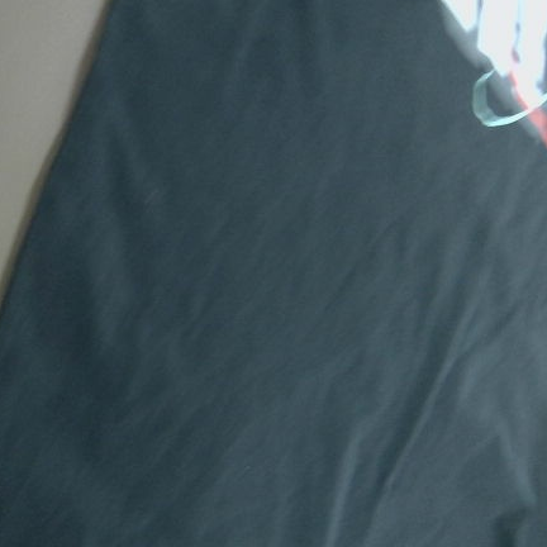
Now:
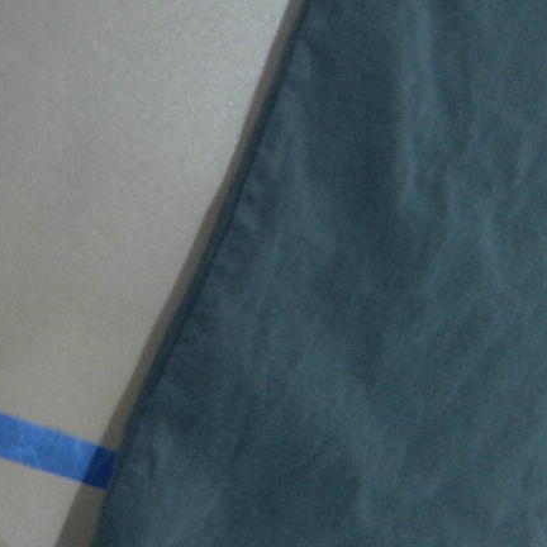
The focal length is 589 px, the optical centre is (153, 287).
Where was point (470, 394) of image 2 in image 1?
[168, 458]
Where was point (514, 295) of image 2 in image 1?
[196, 391]
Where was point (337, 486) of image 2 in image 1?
[73, 530]
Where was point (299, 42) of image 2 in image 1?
[22, 262]
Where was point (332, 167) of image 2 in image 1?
[53, 334]
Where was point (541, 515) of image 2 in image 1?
[231, 527]
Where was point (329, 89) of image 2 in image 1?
[47, 286]
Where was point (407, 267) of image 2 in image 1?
[114, 386]
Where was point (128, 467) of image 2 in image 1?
out of view
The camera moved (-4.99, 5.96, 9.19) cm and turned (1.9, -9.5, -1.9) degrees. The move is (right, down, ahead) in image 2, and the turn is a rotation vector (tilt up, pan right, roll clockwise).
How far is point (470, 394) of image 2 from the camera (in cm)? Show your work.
In image 1: (168, 458)
Lens distortion: small
Corrected for the turn = (168, 458) rotated by (-1.9, 9.5, 1.9) degrees = (261, 485)
Shift in x = 261 − 470 = -209 px
Pixels from centre = 261 − 153 = 108 px
Depth = (focal length × move right − pixels from centre × move ahead) ÷ shift = (589 × (-4.99) − 108 × 9.19) ÷ (-209) = (-2939.11 − 992.52) ÷ (-209) = -3931.63 ÷ (-209) = 18.8 cm
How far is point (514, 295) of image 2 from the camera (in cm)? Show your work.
In image 1: (196, 391)
Lens distortion: small
Corrected for the turn = (196, 391) rotated by (-1.9, 9.5, 1.9) degrees = (293, 417)
Shift in x = 293 − 514 = -221 px
Pixels from centre = 293 − 153 = 140 px
Depth = (focal length × move right − pixels from centre × move ahead) ÷ shift = (589 × (-4.99) − 140 × 9.19) ÷ (-221) = (-2939.11 − 1286.6) ÷ (-221) = -4225.71 ÷ (-221) = 19.1 cm
